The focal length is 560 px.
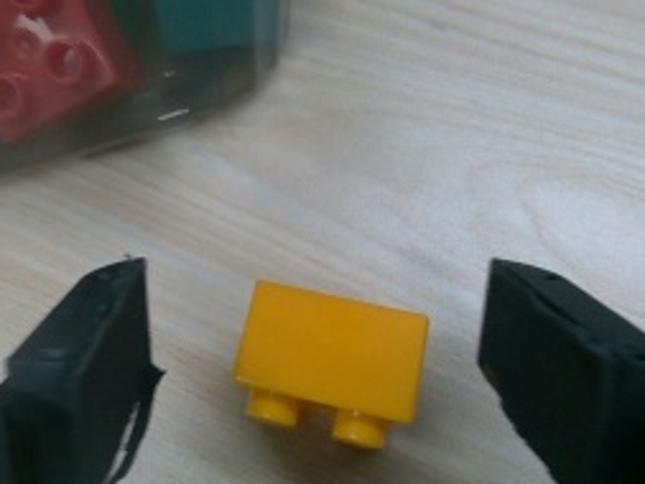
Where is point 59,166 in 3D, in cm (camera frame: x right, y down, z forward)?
(-7.2, -2.1, 14.6)

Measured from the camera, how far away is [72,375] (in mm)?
61

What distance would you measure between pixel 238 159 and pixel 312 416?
0.069m

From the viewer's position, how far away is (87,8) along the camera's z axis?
11.4 cm

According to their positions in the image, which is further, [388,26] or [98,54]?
[388,26]

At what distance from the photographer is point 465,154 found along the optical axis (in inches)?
5.85

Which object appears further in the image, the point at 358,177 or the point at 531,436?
the point at 358,177

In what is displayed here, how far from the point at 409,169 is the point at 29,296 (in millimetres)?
102

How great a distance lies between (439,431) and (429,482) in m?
0.011

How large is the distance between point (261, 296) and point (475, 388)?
0.057 metres

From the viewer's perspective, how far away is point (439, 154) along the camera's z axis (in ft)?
0.487

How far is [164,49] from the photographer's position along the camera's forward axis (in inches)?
5.13

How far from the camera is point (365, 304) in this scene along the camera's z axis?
10.0 centimetres

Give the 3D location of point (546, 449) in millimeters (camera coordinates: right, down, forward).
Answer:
(31, 29, 79)

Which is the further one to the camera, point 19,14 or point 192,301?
point 192,301

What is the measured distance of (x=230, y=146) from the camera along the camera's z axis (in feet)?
0.488

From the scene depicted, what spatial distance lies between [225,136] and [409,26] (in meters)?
0.062

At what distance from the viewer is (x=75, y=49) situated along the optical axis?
0.377 feet

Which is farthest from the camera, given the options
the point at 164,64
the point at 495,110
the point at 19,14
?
the point at 495,110

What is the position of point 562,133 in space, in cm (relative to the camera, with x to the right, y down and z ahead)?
(6.2, -2.8, 15.1)

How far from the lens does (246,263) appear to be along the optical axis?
0.136 m

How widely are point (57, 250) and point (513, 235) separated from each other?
4.52 inches

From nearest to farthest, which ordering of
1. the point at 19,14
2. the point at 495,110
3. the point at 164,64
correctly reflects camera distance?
1. the point at 19,14
2. the point at 164,64
3. the point at 495,110
